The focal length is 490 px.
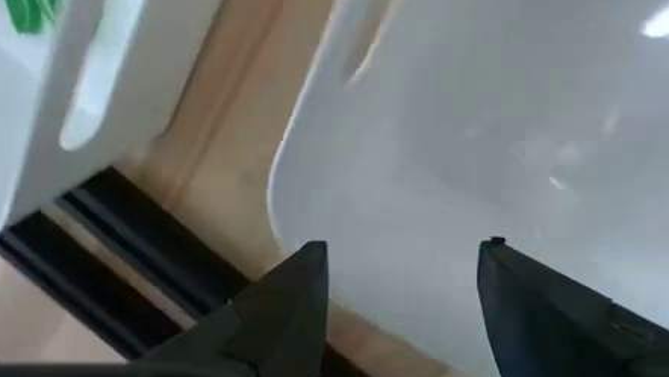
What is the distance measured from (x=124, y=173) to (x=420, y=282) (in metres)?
0.145

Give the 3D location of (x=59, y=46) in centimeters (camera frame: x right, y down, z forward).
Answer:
(-6.8, -3.5, 12.3)

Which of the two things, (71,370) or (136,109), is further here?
(136,109)

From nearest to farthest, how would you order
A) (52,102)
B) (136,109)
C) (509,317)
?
1. (509,317)
2. (52,102)
3. (136,109)

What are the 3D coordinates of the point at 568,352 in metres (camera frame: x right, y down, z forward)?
(0.033, 0.023, 0.068)

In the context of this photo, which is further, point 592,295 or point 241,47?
point 241,47

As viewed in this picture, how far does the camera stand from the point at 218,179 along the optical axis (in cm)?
21.7

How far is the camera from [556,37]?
15.2 centimetres

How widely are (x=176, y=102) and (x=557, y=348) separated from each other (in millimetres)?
174

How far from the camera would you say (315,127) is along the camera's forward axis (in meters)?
0.192

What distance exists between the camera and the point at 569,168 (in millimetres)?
164

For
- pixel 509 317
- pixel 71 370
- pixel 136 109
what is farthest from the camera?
pixel 136 109

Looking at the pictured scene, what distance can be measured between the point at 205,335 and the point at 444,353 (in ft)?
0.533

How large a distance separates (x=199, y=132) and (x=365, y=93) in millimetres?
77

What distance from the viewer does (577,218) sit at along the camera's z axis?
0.168 metres

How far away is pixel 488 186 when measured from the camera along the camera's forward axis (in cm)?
17.7

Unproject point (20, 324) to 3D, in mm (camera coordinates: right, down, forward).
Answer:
(-189, 82, 305)

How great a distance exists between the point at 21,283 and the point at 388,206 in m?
0.227

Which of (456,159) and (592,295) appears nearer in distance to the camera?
(592,295)

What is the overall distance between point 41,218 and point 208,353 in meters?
0.235

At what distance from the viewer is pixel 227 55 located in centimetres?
19.4

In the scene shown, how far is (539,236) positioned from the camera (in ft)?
0.574

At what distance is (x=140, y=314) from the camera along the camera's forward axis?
25.2 centimetres
